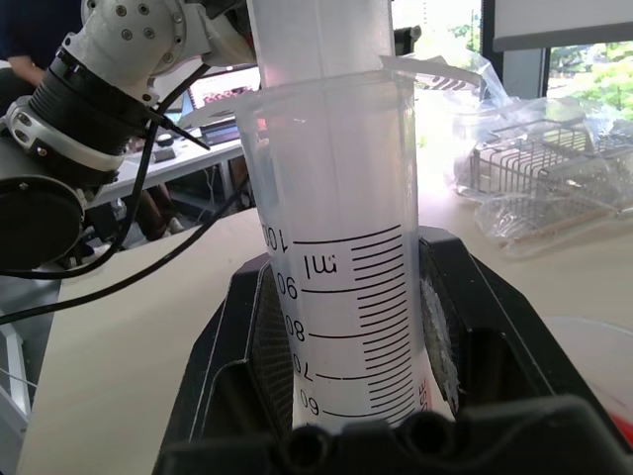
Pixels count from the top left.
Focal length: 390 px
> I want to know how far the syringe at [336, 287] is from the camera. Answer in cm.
7.7
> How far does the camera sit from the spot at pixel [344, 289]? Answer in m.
0.077
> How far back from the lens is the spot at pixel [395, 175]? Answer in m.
0.074
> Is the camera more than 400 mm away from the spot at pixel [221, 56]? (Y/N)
N.
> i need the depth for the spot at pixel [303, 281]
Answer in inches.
3.1
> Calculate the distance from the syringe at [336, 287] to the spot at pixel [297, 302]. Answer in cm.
1.0
